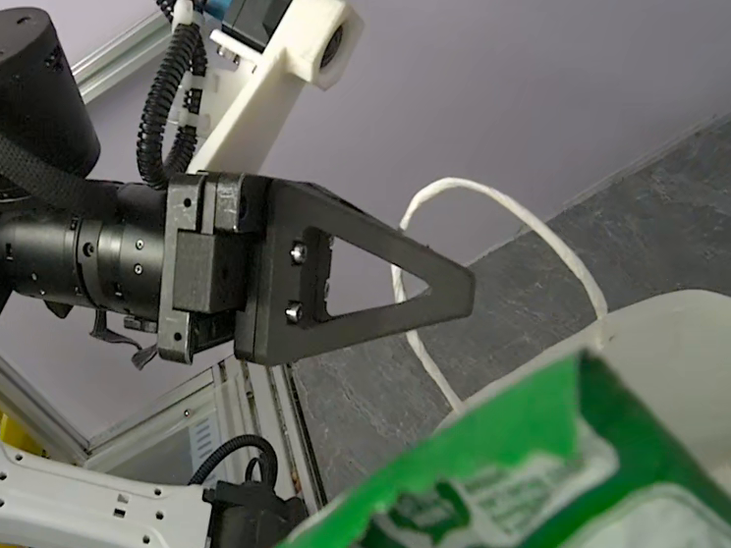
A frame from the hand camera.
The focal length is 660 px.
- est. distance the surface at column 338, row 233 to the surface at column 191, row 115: 7 centimetres
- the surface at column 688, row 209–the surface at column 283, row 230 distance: 58 centimetres
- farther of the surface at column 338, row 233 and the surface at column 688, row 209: the surface at column 688, row 209
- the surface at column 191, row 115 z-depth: 24 centimetres
